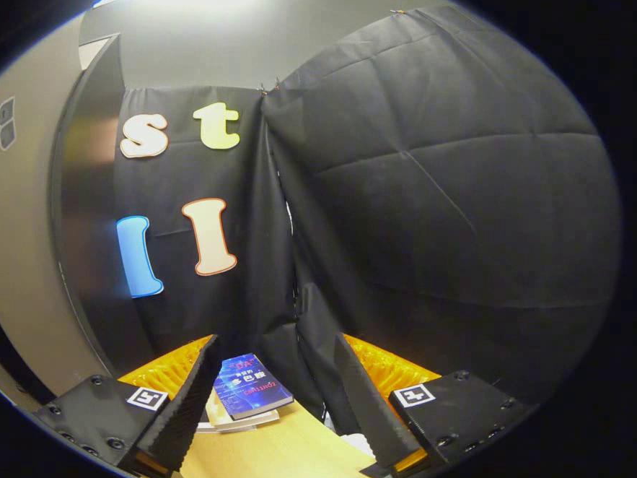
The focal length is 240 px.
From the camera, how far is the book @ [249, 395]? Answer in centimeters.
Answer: Around 45.1 centimeters.
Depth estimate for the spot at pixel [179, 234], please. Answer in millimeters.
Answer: Around 700 millimeters.
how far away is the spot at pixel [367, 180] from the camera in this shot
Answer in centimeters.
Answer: Around 58.0 centimeters.
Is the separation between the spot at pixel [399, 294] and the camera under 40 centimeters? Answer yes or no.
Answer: No.
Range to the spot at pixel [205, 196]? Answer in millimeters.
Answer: Around 768 millimeters.
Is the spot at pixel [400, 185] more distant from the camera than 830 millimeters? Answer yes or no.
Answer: No.
